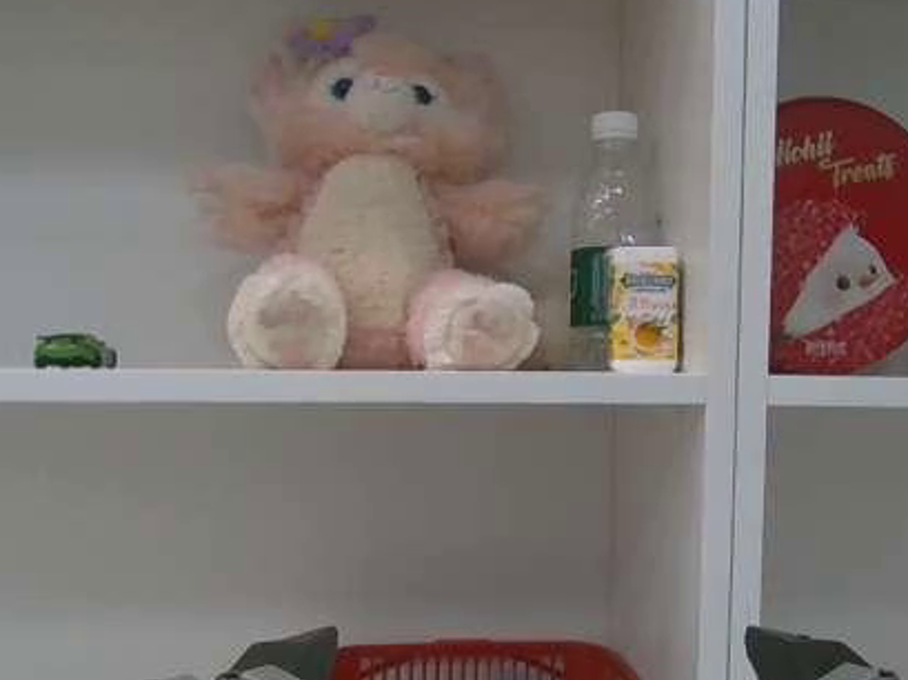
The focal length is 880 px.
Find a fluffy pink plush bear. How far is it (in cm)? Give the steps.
Position in the image: (378, 221)
Edges: (200, 193), (538, 193)
Size in the image = 538 - 200 = 338 px
True size ≈ 23.6 cm
Distance from the camera = focal length * true size / size in the image = 880 * 23.6 / 338 = 61.4 cm
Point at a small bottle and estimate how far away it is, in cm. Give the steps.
Position in the image: (644, 274)
Edges: (609, 310), (680, 310)
Size in the image = 680 - 609 = 71 px
True size ≈ 4.4 cm
Distance from the camera = focal length * true size / size in the image = 880 * 4.4 / 71 = 54.5 cm
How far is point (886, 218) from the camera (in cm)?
68.4
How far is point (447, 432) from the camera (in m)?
0.741
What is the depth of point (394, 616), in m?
0.749
